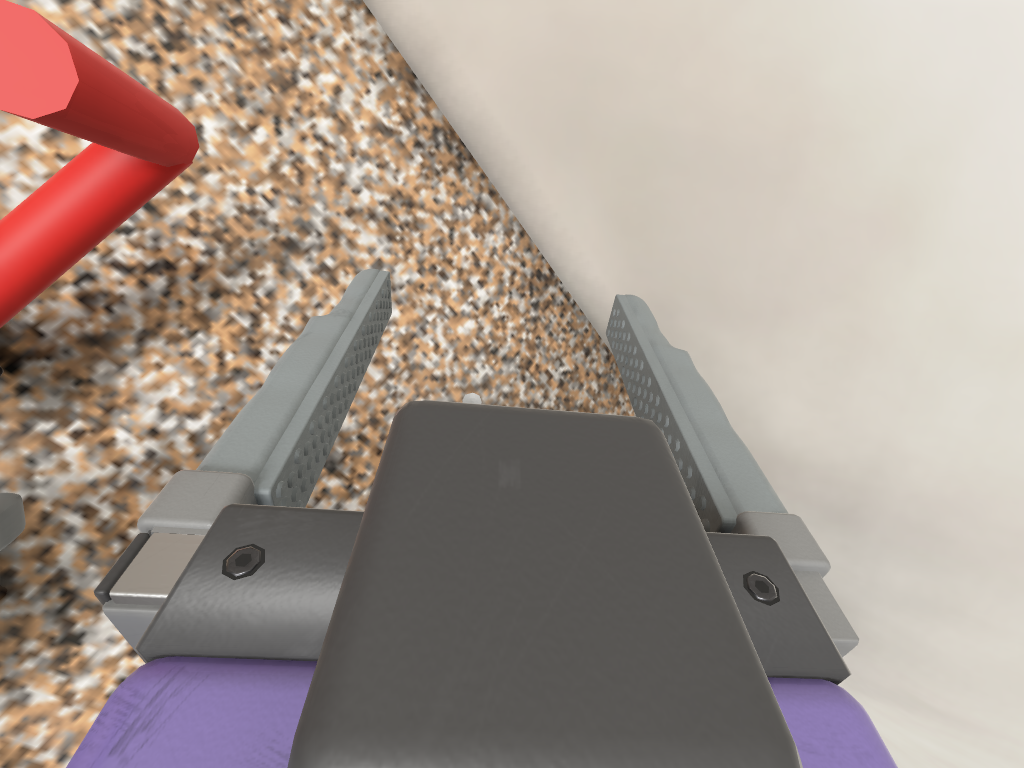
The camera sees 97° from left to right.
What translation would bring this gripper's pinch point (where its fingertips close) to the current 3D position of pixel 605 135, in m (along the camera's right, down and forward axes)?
(0.055, -0.107, 0.081)

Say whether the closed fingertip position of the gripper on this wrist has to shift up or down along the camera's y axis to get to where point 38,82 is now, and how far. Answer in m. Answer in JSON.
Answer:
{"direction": "up", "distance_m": 0.035}

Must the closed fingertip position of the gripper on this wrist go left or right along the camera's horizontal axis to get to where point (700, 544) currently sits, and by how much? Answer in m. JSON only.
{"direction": "right", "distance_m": 0.020}

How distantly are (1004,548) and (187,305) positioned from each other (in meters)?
0.525

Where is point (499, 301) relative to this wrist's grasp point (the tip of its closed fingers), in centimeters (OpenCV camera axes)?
(-0.6, -3.4, 17.9)

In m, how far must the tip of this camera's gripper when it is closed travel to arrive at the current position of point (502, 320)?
0.183

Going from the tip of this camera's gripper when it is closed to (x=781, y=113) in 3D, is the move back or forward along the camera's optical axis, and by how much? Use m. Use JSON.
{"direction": "forward", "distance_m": 0.023}

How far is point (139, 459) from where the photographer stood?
0.234 m

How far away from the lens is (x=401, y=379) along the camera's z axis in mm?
307

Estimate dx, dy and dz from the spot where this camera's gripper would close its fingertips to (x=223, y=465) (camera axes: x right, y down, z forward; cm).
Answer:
(-4.8, 4.4, -8.6)

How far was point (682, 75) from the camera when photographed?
0.201 meters

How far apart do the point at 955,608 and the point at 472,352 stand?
46.3cm

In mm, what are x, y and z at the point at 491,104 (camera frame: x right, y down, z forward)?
(-13, -175, 280)

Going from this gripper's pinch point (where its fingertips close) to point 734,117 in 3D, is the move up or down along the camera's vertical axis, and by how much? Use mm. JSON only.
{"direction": "up", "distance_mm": 90}

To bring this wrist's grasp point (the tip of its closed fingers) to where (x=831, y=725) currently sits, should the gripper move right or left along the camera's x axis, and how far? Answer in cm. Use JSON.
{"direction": "right", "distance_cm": 3.7}

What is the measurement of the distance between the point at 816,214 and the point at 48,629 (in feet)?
1.375

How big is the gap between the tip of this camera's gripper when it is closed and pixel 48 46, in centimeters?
12.6

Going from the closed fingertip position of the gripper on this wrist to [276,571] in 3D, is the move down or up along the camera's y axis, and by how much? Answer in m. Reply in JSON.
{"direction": "down", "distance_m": 0.053}

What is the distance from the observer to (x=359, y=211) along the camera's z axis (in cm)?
28.6

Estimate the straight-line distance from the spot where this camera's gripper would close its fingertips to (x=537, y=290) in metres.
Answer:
0.205
